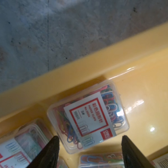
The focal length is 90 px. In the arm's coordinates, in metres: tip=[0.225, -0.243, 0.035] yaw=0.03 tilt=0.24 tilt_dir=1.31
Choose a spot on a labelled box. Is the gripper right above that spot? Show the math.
Labelled box: at (88, 116)
Spot straight below the gripper: (90, 139)
Offset right in the picture ≈ -0.001 m
Offset up in the picture ≈ 0.024 m
Picture right, in the arm's axes = (cos(yaw), sin(yaw)) = (cos(0.03), sin(0.03)) = (1.000, 0.030)
Picture up, in the arm's axes = (-sin(yaw), cos(yaw)) = (-0.030, 1.000)
Move = offset right · picture right + offset up · picture up = -0.001 · (1.000, 0.030) + 0.024 · (-0.030, 1.000) = (-0.002, 0.024) m
Target = tip + move = (0.225, -0.243) + (-0.002, 0.024) = (0.223, -0.219) m
Distance to move = √((-0.002)² + 0.024²) = 0.024 m
Lined up (within 0.02 m)? 0.024 ≥ 0.02, so no
